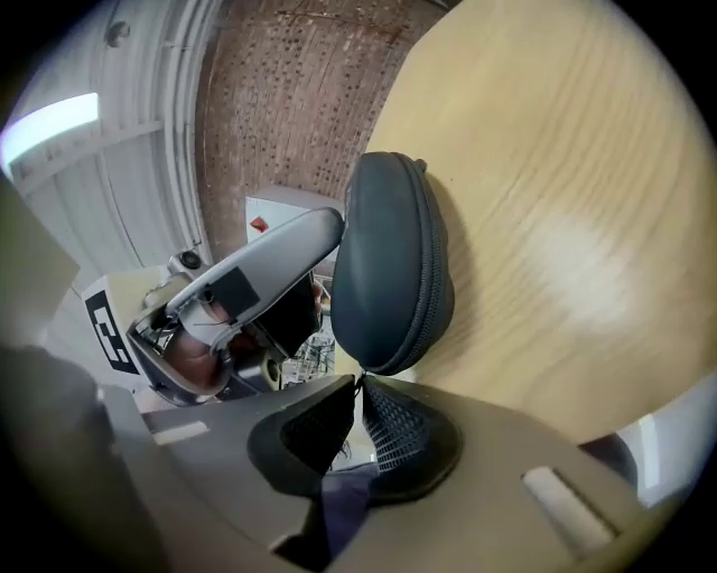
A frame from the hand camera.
Can you estimate how far the spot at (312, 369) is from the spot at (482, 177) (feet)?
roughly 13.5 ft
Can you estimate how far the spot at (240, 215) is from the spot at (425, 141) (feet)?
roughly 8.1 ft
Can you estimate how far the spot at (264, 222) is from the spot at (325, 345) (feet)?
roughly 8.3 ft
distance from camera to the spot at (312, 369) (feet)?
roughly 11.7 ft
Does the gap between the lens and the spot at (264, 222) exceed 10 ft? Reply YES or NO.
NO
Which is nearest the camera out of the spot at (240, 215) and the spot at (482, 177)?
the spot at (482, 177)
Is the spot at (425, 141) less than 0.6 ft out from the lens? Reply YES or NO.
YES
Would the spot at (324, 276) be more than 4 ft from the camera in this shot? Reply YES or NO.
YES
